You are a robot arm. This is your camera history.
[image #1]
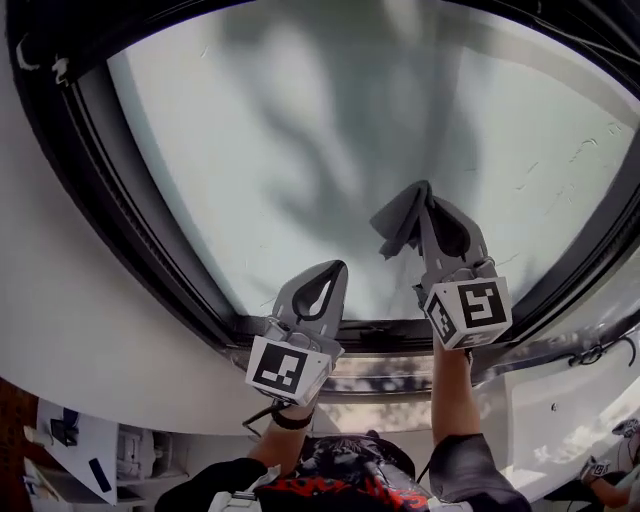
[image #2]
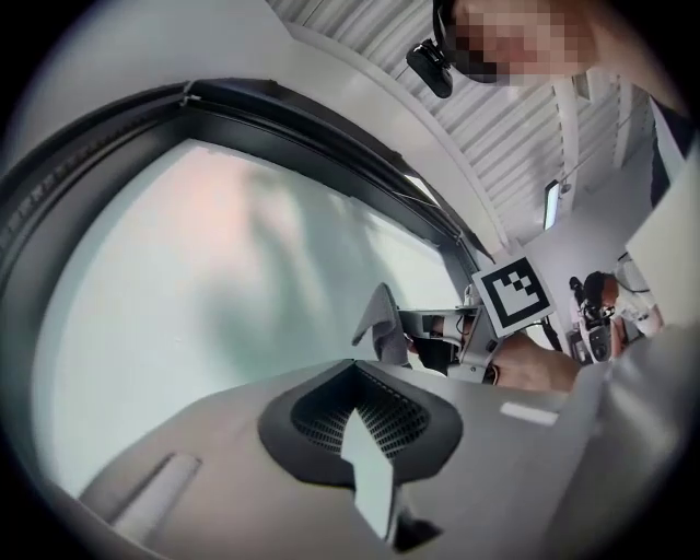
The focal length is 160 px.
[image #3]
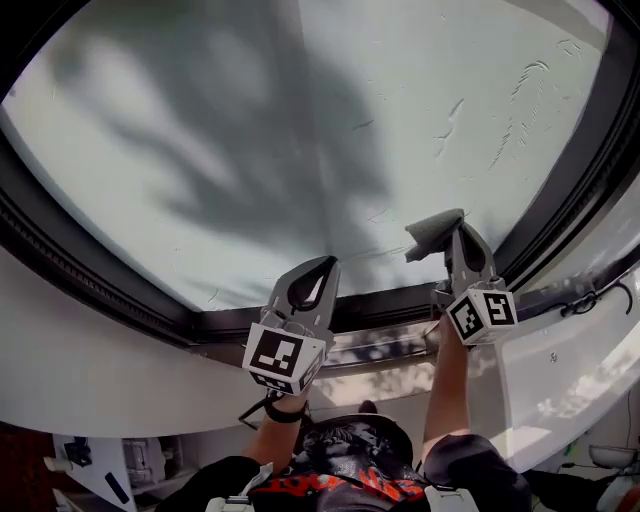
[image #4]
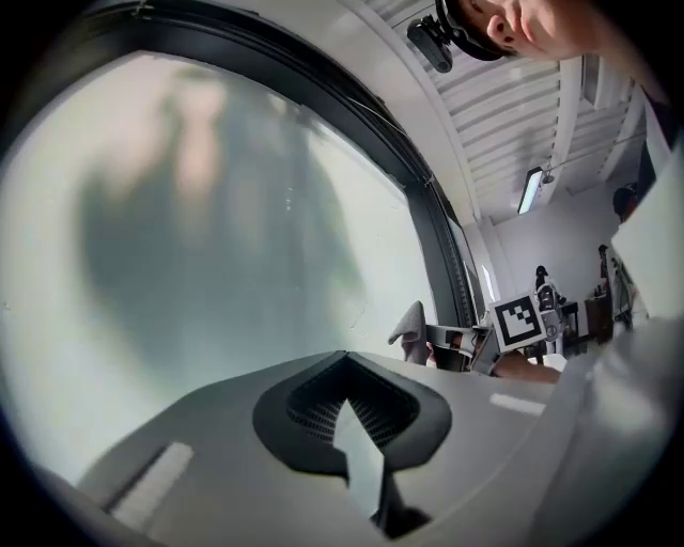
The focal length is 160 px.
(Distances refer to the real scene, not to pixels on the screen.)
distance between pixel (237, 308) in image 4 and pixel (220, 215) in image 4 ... 0.078 m
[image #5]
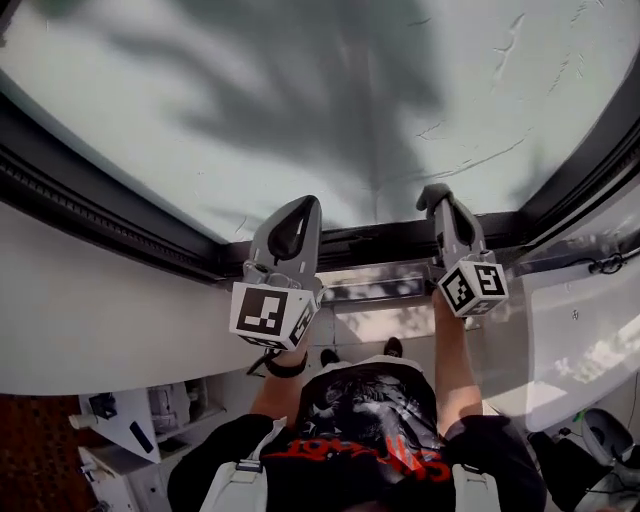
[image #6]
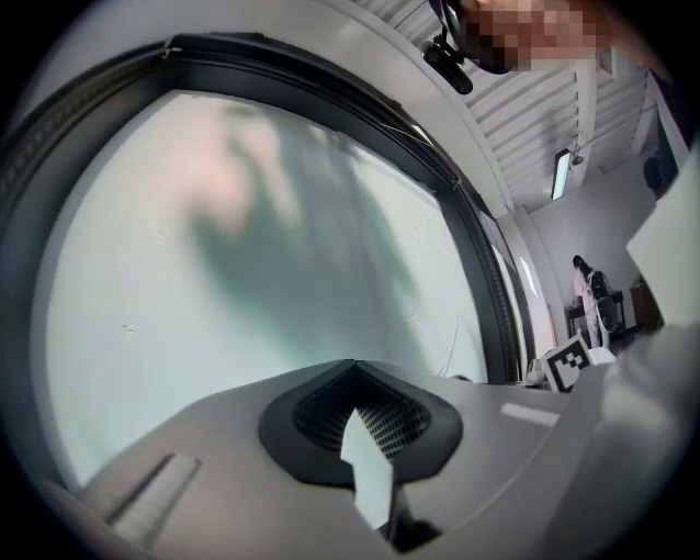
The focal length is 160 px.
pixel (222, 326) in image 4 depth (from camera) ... 0.094 m
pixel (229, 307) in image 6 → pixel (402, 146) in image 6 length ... 0.505 m
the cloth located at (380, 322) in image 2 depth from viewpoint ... 0.188 m
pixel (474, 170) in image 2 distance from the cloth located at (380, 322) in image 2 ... 2.188 m
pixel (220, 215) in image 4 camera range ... 0.112 m
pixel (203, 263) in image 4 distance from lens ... 0.095 m
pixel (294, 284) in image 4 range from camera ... 0.144 m
